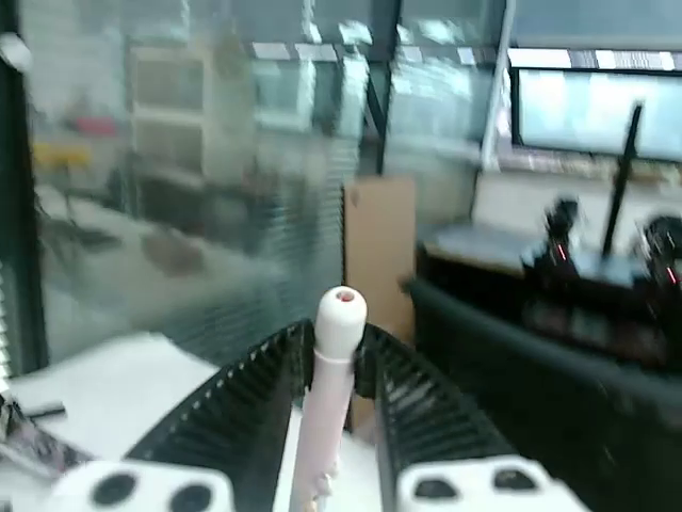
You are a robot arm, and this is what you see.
If you measured straight from pixel <75, 316> to the white pen located at <331, 394> with a ruler, what would you get? No need to be exact.
Answer:
approx. 0.75m
I wonder if the white pen located at <331, 394> is further away from the camera than pixel <10, 337>. Answer yes or no.
Answer:
no
Which is the closer of the two, pixel <75, 316> or pixel <664, 281>?
Answer:
pixel <75, 316>
pixel <333, 331> vs pixel <299, 147>, which is further away
Answer:
pixel <299, 147>
What's the distance to pixel <394, 241> from the camera position? No need to be exact.
Answer:
approx. 1.45m
